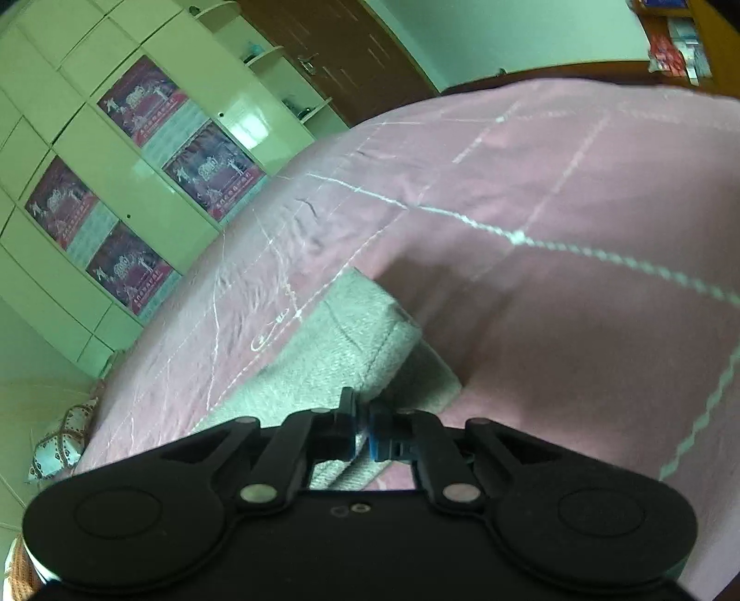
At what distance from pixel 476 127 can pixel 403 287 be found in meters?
0.24

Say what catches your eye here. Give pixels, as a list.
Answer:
- pants [342, 351]

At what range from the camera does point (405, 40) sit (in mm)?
2087

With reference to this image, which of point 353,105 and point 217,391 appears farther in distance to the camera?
point 353,105

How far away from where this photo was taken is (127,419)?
22.51 inches

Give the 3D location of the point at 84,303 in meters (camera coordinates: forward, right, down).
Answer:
(1.586, -1.678, -0.075)

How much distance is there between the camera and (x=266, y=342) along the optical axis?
1.085 feet

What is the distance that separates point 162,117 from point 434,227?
6.258ft

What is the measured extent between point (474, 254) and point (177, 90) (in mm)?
1982

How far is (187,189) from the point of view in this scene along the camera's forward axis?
163.3cm

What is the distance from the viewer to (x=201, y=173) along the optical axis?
163.3 centimetres

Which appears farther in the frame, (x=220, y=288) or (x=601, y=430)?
(x=220, y=288)

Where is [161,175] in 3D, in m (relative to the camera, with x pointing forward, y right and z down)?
(1.545, -1.104, -0.768)

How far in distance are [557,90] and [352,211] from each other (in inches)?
11.34

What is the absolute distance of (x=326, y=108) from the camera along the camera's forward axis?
2.07m

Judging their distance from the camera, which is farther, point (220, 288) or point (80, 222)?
point (80, 222)

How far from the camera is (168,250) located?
1.72 meters

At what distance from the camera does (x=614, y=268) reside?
5.67 inches
